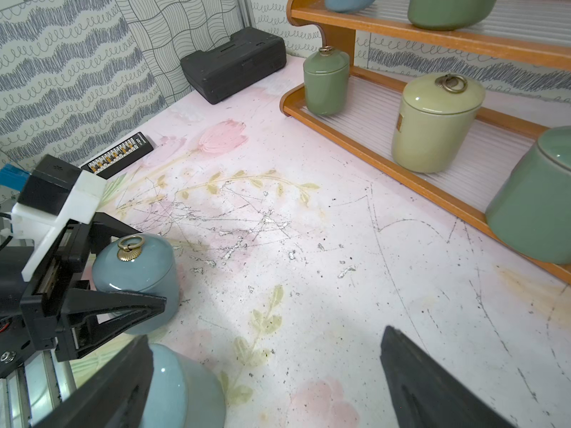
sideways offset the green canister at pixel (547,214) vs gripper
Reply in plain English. I'd say 0.232m to the right.
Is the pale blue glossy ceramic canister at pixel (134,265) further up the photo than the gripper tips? Yes.
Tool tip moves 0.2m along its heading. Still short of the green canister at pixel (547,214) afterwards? No
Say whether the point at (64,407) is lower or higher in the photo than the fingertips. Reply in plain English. In the photo, the point at (64,407) appears lower than the fingertips.
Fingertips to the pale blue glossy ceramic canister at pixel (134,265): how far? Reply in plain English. About 0.188m straight-line.
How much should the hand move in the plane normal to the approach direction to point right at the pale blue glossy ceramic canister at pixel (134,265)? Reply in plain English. The gripper should go 0.129m to the left and 0.062m down.
